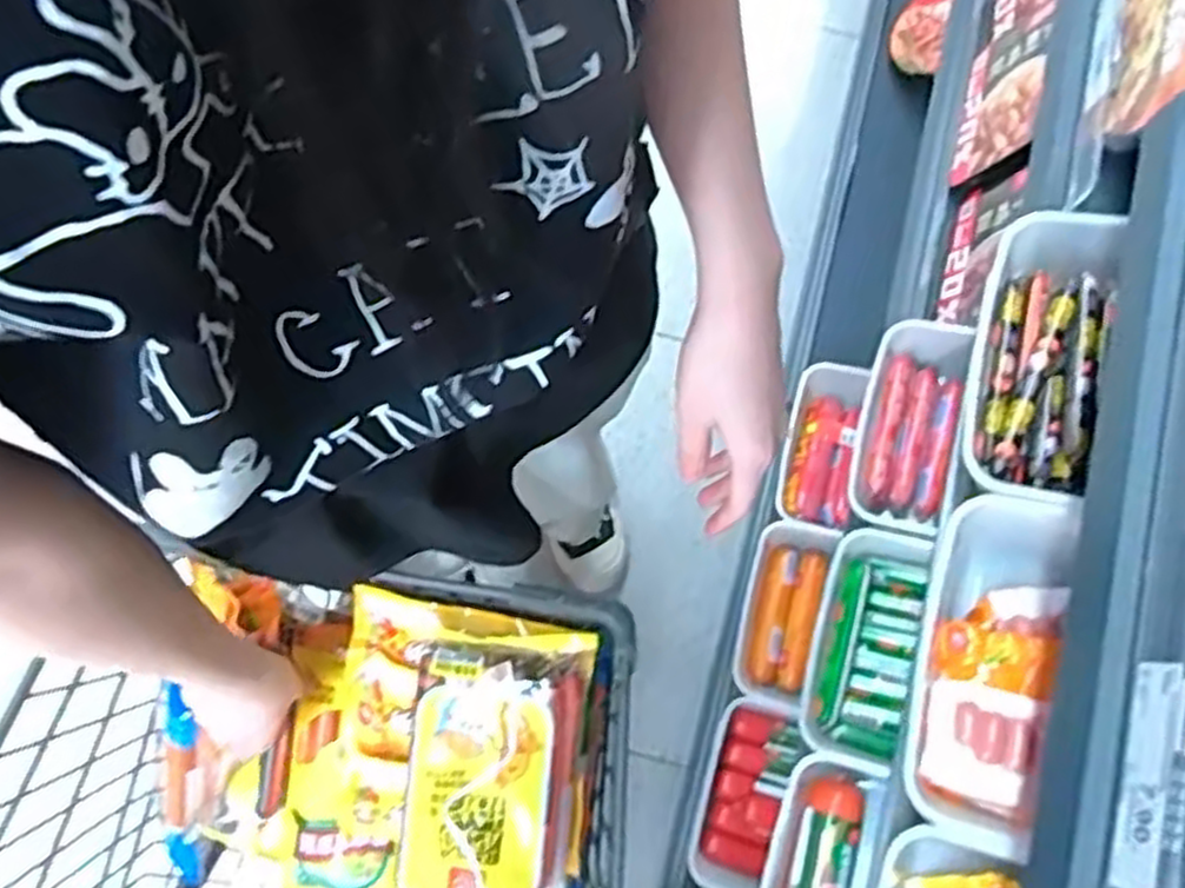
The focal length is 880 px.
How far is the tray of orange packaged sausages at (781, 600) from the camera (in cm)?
107.7
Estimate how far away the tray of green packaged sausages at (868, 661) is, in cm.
82.4
